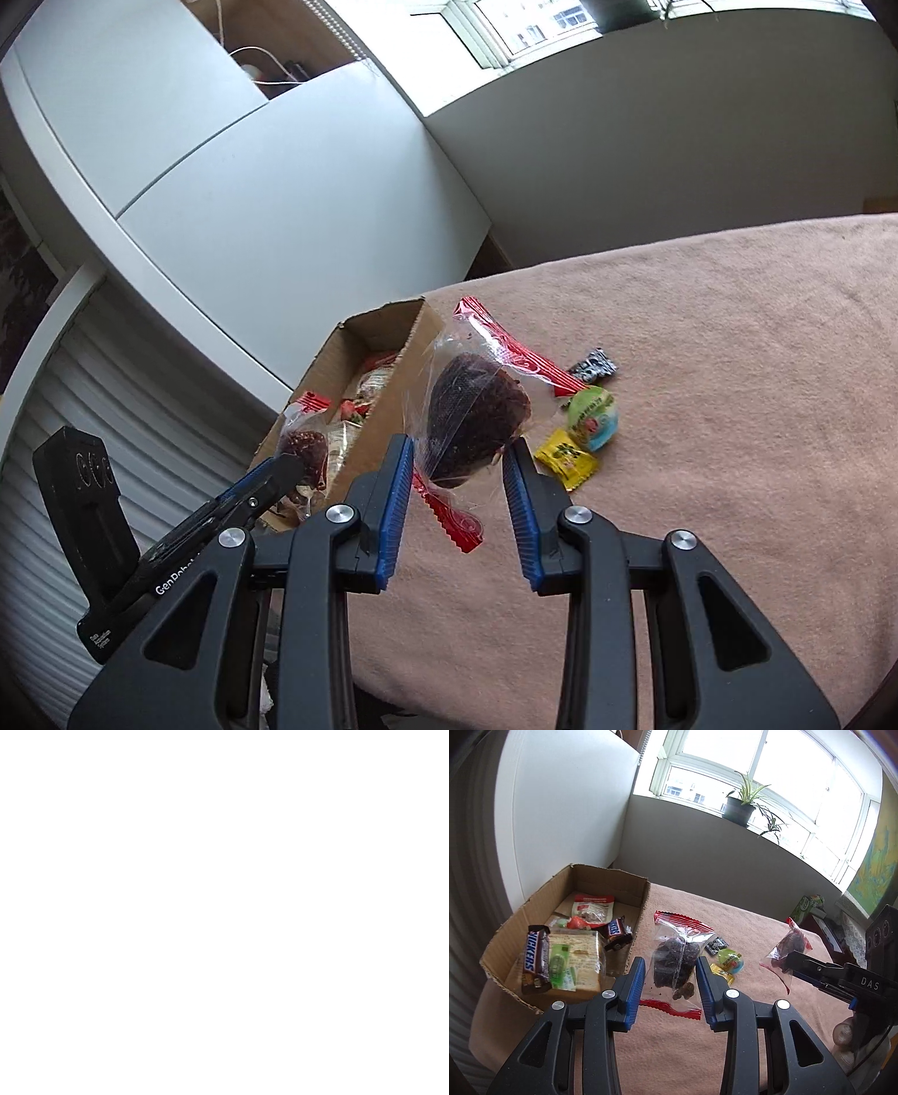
Prompt: What's the camera's distance to the bag at (303, 444)? Report lengths in inches. Just the number.
Response: 6.5

Prompt: depth from camera for point (477, 618)
Report lengths in inches. Just the number.
Response: 7.2

Prompt: Which object lies further away from the lens, point (241, 295) or point (484, 111)?
Response: point (484, 111)

Prompt: please estimate depth for point (440, 640)
Report lengths in inches. Just the number.
Response: 7.2

Prompt: Using depth, how far is the bag at (303, 444) from point (241, 295)? Report lengths in inches. Just the number.
Response: 12.7

Prompt: How far back from the lens is point (600, 65)? Report lengths in inches. Just the number.
Response: 17.0

